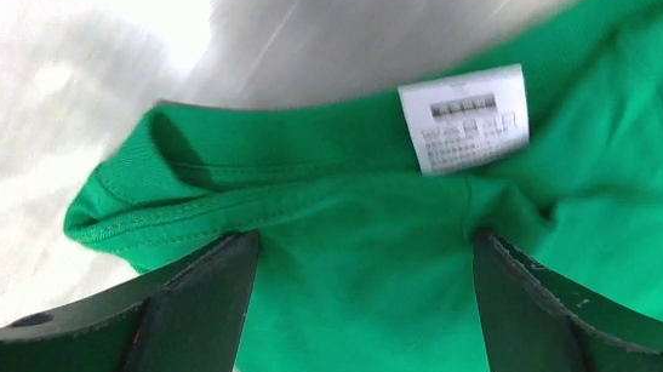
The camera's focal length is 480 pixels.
The horizontal direction the green t-shirt near (639, 189) must move in the image to reach the label is left.
the on-screen vertical direction for getting the green t-shirt near (639, 189) to the label is up
